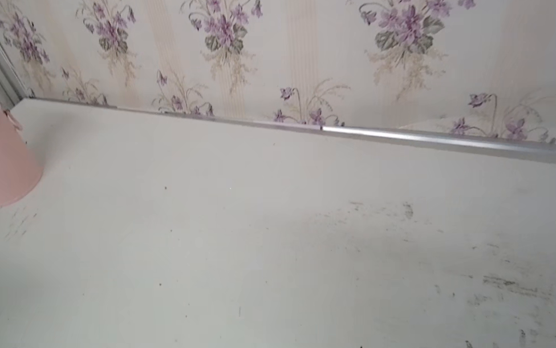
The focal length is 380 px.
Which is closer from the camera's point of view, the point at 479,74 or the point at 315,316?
the point at 315,316

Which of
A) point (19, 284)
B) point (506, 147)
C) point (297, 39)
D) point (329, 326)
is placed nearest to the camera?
point (329, 326)

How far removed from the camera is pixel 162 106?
680 millimetres

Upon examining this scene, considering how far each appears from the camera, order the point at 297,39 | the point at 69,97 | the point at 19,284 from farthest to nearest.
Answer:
the point at 69,97
the point at 297,39
the point at 19,284

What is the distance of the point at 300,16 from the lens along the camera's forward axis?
51.7 cm

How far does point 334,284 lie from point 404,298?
59 millimetres

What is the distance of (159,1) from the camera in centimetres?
55.1

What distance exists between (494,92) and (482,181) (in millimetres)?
130

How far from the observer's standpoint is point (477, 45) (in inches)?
19.25

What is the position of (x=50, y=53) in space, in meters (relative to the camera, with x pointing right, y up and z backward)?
(-0.454, 0.225, -0.686)

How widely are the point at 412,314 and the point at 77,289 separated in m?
0.34

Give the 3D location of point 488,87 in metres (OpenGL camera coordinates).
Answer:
(0.249, 0.101, -0.518)

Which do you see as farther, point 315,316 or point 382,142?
point 382,142

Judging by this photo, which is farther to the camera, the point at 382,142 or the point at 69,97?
the point at 69,97

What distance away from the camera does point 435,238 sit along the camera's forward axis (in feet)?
1.34

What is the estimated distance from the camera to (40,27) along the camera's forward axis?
2.131 feet

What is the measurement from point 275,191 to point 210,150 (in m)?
0.12

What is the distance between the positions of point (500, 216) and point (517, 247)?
34 mm

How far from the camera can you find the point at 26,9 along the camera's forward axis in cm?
63.1

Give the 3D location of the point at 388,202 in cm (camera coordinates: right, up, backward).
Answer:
(11.3, -2.7, -44.4)

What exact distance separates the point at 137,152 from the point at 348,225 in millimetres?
322

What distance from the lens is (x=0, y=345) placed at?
363 mm

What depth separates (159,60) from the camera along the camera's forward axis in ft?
2.04
